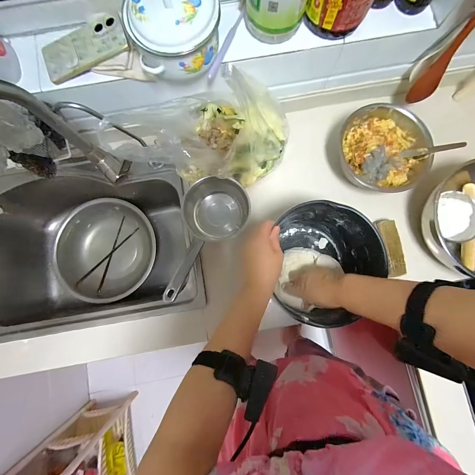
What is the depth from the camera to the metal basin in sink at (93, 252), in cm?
75.1
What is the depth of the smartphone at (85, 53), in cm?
44.6
